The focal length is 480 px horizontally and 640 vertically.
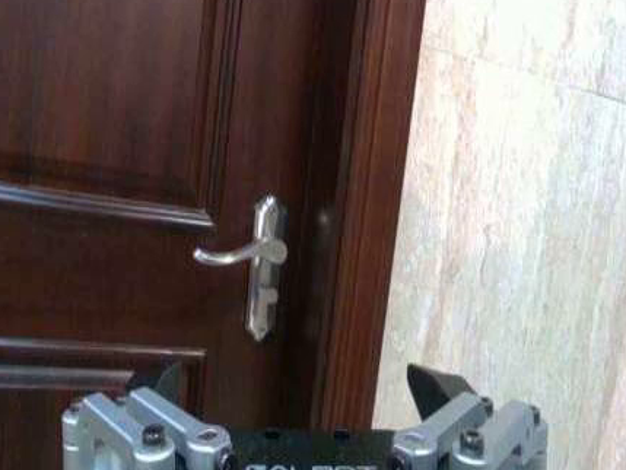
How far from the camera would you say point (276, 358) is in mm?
632

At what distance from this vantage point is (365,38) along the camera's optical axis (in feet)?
1.777

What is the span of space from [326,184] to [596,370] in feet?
1.494

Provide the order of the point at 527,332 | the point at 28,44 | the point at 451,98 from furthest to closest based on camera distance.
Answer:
1. the point at 527,332
2. the point at 451,98
3. the point at 28,44

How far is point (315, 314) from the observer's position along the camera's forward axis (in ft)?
1.894

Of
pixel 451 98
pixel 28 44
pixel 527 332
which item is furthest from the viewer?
pixel 527 332

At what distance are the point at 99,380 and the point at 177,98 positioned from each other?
276 mm

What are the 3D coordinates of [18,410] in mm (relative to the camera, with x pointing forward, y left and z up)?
(537, 352, -158)

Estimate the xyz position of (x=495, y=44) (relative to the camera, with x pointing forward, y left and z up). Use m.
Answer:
(0.600, -0.224, 0.177)

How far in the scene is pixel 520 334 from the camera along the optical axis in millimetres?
663

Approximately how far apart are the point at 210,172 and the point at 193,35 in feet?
0.418

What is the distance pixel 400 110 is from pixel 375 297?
16.2 cm

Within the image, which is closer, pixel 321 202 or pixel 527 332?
pixel 321 202

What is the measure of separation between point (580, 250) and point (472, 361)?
0.197 m

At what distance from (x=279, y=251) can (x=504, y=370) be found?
32.9 cm

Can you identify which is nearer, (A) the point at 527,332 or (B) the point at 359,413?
(B) the point at 359,413

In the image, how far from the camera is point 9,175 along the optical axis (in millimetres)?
512

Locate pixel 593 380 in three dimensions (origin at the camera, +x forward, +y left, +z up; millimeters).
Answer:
(718, -401, -156)

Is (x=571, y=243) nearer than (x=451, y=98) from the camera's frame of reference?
No

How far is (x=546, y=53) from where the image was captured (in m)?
0.628

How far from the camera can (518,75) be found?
0.616 m

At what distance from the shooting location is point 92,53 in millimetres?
528

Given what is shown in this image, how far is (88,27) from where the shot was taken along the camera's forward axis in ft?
1.717
